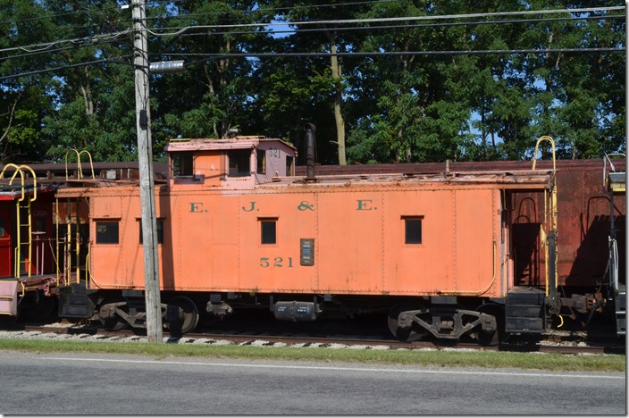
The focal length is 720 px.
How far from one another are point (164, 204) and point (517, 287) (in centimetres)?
836

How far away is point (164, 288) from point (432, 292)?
6308 mm

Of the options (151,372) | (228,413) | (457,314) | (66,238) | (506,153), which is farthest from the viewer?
(506,153)

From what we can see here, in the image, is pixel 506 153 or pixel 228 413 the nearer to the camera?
pixel 228 413

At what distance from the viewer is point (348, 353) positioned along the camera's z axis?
1264cm

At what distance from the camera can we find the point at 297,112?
1297 inches

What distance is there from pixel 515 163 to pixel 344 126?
14496 mm

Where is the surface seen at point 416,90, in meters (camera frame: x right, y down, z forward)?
(4.44, -5.14, 31.17)

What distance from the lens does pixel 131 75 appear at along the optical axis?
31.4 metres

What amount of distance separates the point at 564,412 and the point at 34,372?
7.99 metres

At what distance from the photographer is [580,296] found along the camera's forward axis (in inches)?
612

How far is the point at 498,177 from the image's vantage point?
15023mm

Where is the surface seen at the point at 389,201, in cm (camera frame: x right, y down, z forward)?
(160, -16, 1541)

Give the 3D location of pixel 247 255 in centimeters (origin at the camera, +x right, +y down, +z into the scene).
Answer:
(-152, 107, 1634)

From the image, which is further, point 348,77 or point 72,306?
point 348,77

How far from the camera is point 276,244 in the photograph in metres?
16.1

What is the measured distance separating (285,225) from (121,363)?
5.29 metres

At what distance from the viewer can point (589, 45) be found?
27.2 m

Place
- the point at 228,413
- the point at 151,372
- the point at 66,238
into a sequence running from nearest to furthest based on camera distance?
the point at 228,413
the point at 151,372
the point at 66,238

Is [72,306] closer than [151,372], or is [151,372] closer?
[151,372]

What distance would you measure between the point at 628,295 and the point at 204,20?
2297 cm

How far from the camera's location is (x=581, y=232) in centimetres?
1662

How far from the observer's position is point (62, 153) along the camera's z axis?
33531mm
